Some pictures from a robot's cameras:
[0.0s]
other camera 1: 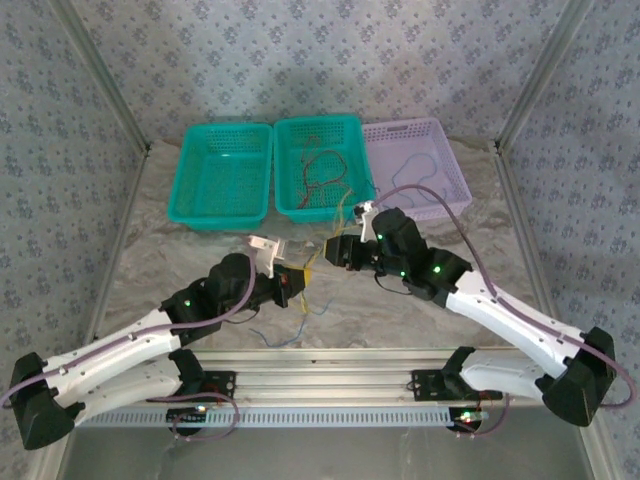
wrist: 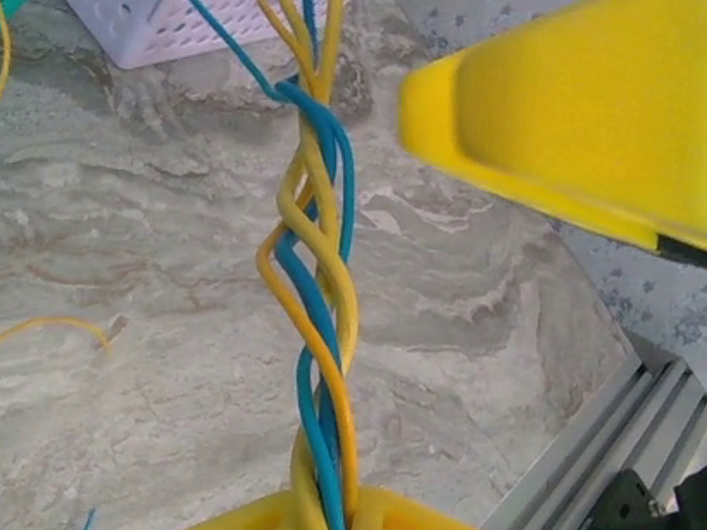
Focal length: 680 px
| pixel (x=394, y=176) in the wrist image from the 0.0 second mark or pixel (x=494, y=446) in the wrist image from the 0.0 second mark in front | Pixel (x=494, y=446) in the wrist image from the 0.0 second mark. |
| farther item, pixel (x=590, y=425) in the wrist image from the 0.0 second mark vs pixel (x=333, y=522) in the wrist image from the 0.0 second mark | Pixel (x=590, y=425) in the wrist image from the 0.0 second mark. |
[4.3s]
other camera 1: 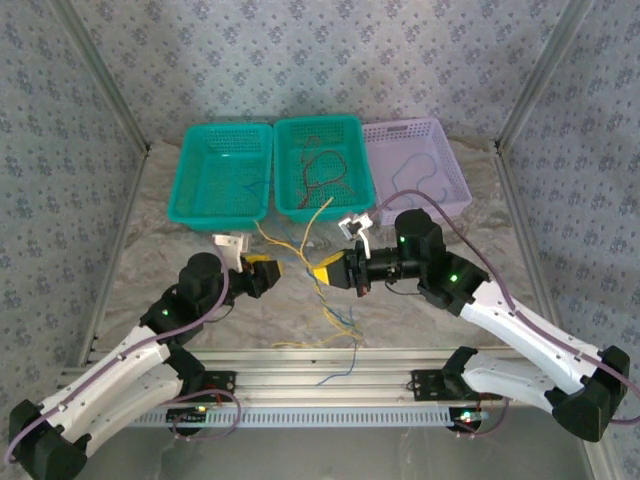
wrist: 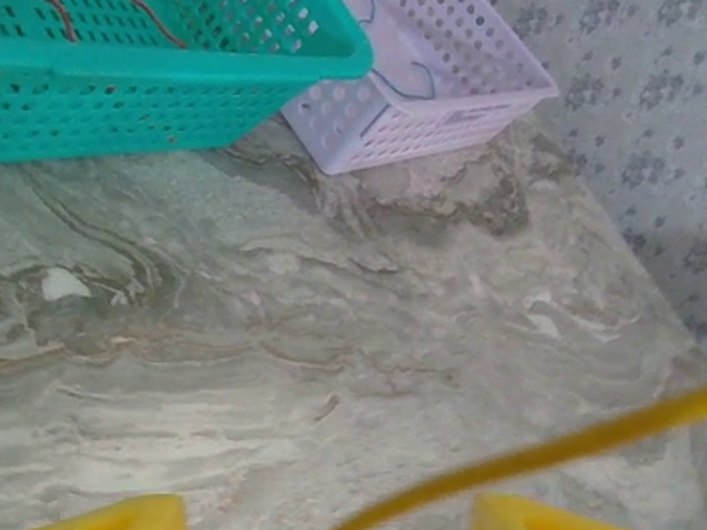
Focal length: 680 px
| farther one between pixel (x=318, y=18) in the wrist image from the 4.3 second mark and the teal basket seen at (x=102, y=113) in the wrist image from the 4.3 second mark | Pixel (x=318, y=18) in the wrist image from the 4.3 second mark. |
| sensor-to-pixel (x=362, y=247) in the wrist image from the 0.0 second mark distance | 47.3 cm. |
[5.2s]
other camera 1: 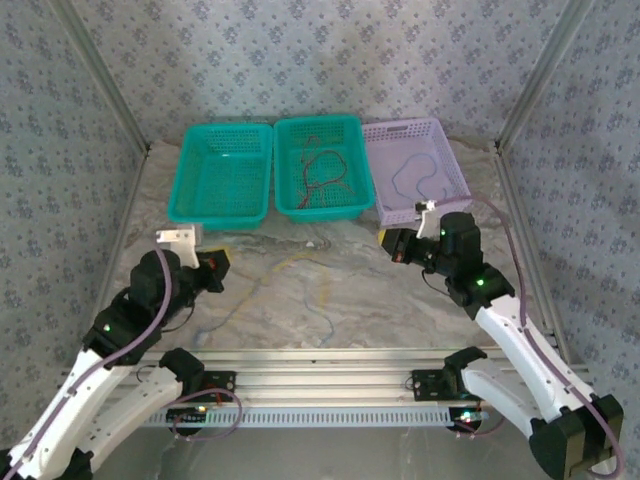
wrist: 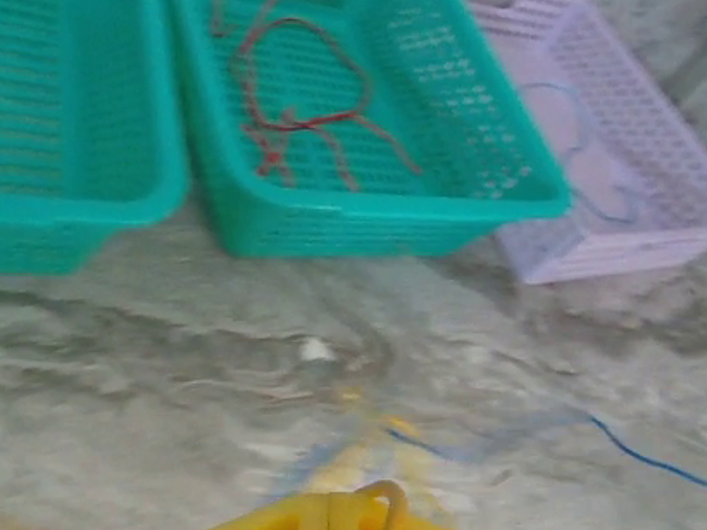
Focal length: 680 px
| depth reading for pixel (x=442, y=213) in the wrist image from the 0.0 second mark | 55.8 cm. |
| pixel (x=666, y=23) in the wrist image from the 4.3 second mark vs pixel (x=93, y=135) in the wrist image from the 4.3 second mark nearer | Pixel (x=93, y=135) in the wrist image from the 4.3 second mark. |
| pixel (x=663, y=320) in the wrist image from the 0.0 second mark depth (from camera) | 70.2 cm. |
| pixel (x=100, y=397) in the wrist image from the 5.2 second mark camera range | 35.9 cm. |
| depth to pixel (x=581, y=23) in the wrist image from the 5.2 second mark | 78.1 cm. |
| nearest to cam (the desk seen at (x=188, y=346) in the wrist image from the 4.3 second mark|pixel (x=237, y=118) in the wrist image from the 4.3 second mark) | The desk seen at (x=188, y=346) in the wrist image from the 4.3 second mark. |
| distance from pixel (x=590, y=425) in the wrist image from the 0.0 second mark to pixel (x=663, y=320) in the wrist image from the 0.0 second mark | 21.9 cm. |
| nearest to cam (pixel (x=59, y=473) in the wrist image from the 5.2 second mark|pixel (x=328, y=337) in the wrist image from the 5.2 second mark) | Pixel (x=59, y=473) in the wrist image from the 5.2 second mark. |
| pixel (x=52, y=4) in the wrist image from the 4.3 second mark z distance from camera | 40.3 cm. |
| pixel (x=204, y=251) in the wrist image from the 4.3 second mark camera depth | 37.2 cm. |
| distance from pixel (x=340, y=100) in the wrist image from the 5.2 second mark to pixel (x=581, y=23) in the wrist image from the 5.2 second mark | 35.0 cm. |
